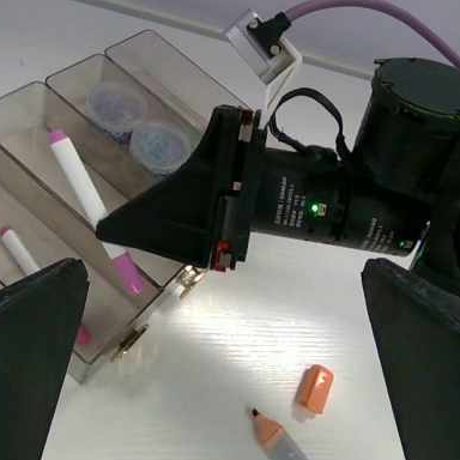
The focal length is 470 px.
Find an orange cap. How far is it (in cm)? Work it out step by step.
Location: (316, 380)
Edges: (309, 410), (321, 366)
Span in pixels = √((321 − 309)² + (410 − 366)²) = 46 px
True span ≈ 4.1 cm
Distance from the camera = focal length × true span ÷ span in pixels = 470 × 4.1 ÷ 46 = 41.9 cm
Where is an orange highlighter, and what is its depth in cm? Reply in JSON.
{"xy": [282, 449], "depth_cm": 38.8}
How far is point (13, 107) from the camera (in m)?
0.43
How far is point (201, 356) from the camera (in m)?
0.41
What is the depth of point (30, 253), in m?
0.41
